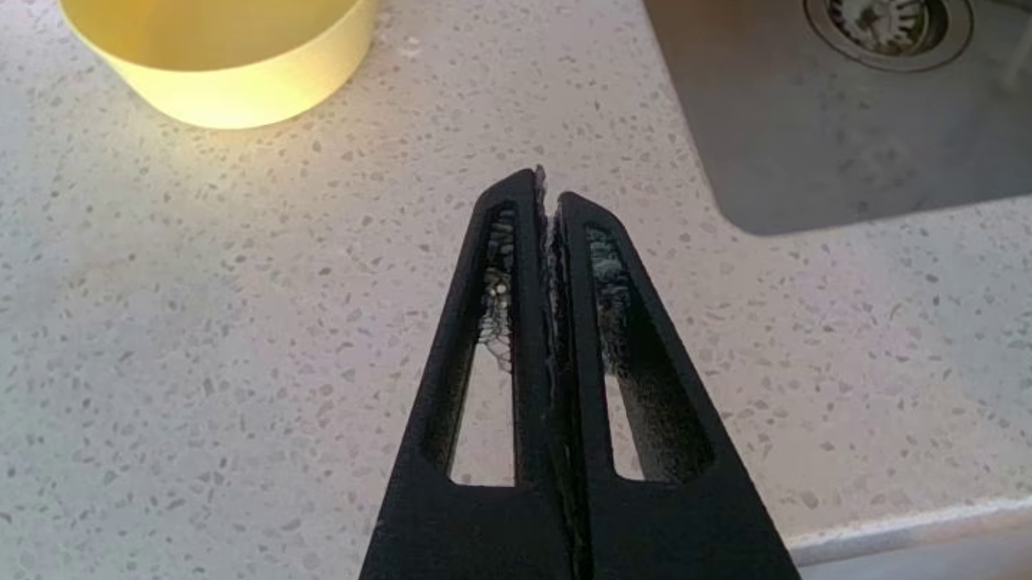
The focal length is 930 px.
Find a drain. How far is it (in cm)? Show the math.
Position in the image: (883, 0)
Edges: (806, 11), (971, 11)
Span in the image = 971 − 806 = 165 px
Physical span ≈ 11.4 cm
Depth = focal length × physical span ÷ span in the image = 930 × 11.4 ÷ 165 = 64.3 cm
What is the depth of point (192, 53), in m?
0.372
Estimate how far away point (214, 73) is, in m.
0.308
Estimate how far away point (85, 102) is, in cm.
36.5
